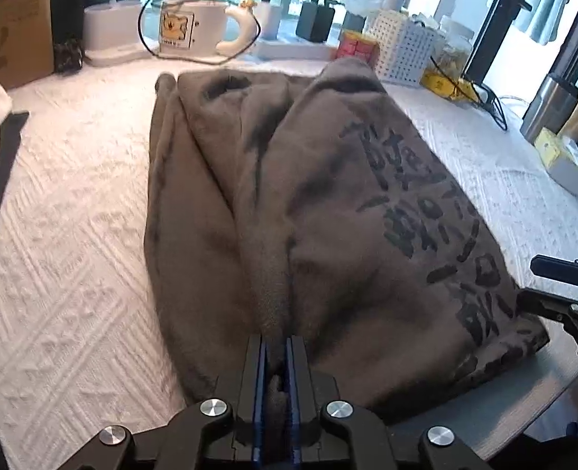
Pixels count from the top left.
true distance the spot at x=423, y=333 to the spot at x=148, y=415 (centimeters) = 13.9
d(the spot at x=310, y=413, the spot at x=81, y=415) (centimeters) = 10.8
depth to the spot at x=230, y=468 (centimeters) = 5.9
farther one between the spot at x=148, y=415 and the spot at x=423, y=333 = spot at x=423, y=333
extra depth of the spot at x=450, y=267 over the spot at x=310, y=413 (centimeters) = 13.5
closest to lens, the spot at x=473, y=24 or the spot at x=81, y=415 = spot at x=81, y=415
